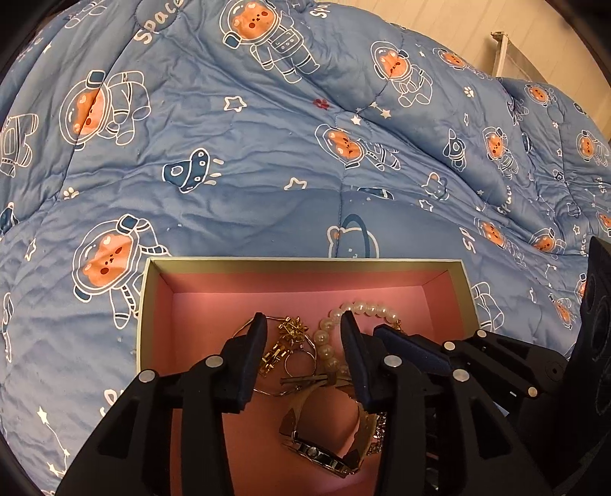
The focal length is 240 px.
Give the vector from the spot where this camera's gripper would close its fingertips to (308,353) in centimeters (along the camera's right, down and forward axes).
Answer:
(0.2, 2.5, 0.6)

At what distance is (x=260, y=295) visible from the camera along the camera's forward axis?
146 millimetres

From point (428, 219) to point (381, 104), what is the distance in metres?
0.173

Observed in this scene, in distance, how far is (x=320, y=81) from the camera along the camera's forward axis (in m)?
0.227

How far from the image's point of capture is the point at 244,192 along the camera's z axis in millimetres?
189

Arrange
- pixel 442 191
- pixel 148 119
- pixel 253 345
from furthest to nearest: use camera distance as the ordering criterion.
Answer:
pixel 442 191, pixel 148 119, pixel 253 345

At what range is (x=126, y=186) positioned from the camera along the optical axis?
16.1cm

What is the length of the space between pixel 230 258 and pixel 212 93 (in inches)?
8.24

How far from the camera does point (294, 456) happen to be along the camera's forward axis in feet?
0.340

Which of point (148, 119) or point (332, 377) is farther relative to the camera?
point (148, 119)

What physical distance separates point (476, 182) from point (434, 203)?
0.131m

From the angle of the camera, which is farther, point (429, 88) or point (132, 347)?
point (429, 88)

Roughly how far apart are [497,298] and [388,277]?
161 mm

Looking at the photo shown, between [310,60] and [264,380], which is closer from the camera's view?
[264,380]

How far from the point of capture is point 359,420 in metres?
0.121

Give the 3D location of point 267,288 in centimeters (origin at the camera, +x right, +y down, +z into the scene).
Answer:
(-2.3, 1.9, 14.1)

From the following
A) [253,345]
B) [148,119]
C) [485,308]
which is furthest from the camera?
[485,308]

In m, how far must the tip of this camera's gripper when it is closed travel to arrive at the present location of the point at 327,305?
0.029

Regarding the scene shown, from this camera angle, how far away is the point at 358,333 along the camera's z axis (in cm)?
9.6

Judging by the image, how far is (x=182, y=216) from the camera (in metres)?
0.163

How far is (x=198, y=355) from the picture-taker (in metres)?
0.119

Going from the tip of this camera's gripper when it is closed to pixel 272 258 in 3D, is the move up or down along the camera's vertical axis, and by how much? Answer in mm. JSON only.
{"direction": "up", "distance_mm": 34}

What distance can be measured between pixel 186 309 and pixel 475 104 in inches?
19.36

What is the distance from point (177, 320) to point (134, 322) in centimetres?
3.1

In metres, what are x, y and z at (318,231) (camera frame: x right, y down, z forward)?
(0.010, -0.020, 0.176)

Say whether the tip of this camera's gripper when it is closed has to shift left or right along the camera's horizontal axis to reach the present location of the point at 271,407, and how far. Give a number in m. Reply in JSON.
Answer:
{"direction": "left", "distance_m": 0.019}

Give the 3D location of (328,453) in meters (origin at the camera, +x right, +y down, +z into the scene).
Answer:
(0.011, 0.095, 0.083)
